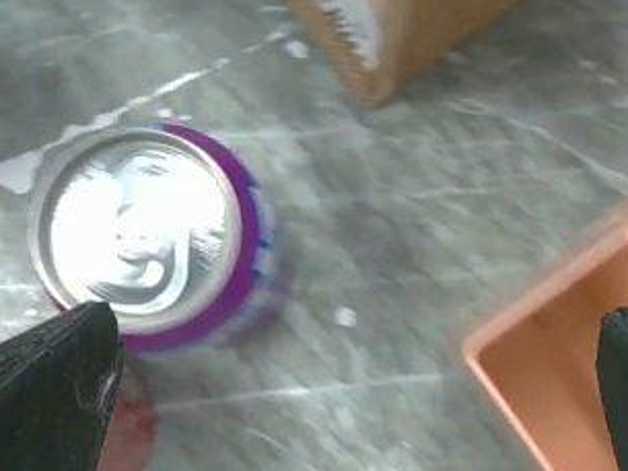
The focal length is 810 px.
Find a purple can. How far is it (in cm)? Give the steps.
Position in the image: (147, 239)
Opposite edges: (32, 256), (275, 222)
Span in pixels = sqrt((275 - 32)**2 + (256 - 222)**2) = 245 px
Actual span ~ 6.5 cm
Depth = focal length * actual span / span in pixels = 810 * 6.5 / 245 = 21.5 cm
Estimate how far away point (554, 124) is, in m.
0.335
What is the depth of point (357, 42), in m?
0.323
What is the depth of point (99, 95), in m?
0.332
